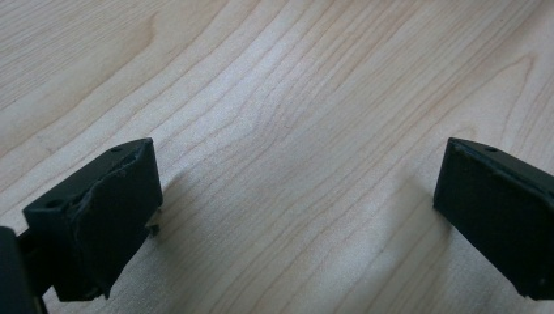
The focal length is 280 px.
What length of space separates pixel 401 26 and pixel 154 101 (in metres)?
0.11

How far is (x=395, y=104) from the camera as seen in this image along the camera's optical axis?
4.33 inches

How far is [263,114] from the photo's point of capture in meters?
0.11

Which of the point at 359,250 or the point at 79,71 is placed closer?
the point at 359,250

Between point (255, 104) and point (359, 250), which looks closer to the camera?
point (359, 250)

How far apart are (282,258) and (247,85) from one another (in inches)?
2.60

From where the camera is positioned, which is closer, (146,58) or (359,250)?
(359,250)

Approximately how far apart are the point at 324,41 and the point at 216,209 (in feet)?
0.27

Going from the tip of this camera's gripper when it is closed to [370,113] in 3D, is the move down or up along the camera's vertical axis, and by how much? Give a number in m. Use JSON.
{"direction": "up", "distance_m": 0.019}

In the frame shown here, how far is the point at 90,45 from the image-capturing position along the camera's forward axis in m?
0.12

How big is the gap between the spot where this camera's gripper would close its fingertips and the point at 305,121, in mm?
16

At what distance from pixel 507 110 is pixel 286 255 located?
0.10m

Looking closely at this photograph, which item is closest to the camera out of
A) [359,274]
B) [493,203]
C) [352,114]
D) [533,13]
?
[493,203]

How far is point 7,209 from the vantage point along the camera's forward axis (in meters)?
0.09

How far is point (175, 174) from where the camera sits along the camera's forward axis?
0.10 meters

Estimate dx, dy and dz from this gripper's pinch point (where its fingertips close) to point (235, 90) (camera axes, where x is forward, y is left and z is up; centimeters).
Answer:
(0.0, 2.6, 2.8)

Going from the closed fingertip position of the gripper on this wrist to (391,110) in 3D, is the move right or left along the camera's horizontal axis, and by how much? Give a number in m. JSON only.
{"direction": "right", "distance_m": 0.034}

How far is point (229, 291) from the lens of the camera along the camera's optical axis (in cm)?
8.5

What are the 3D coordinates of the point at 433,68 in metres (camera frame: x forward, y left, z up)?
(0.117, -0.065, 0.037)

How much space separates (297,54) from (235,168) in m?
0.06

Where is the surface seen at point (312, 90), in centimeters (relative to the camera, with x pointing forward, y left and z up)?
(11.2, -1.4, 2.6)

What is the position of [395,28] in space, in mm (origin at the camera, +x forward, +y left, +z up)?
(125, -53, 57)

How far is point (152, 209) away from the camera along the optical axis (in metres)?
0.08

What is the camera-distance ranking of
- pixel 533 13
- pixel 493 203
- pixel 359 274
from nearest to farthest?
1. pixel 493 203
2. pixel 359 274
3. pixel 533 13

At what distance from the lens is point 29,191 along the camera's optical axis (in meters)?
0.10

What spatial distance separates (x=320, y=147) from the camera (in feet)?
0.34

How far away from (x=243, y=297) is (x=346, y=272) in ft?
0.10
